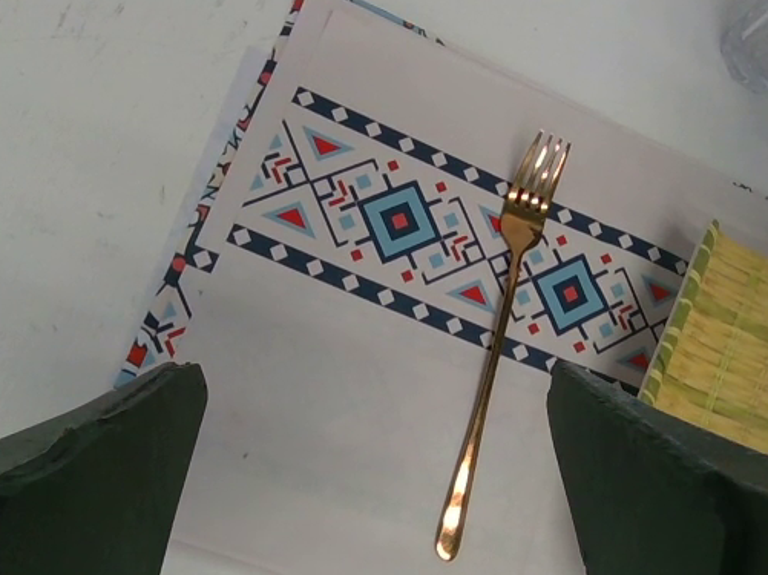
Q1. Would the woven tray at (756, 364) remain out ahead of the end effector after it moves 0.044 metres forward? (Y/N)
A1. Y.

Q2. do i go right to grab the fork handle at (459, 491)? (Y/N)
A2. Y.

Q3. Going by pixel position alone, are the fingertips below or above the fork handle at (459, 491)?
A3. Above.

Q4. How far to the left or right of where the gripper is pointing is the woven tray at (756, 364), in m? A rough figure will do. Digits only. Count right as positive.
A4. +0.20

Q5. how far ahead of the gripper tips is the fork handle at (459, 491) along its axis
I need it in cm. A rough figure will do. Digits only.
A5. 3

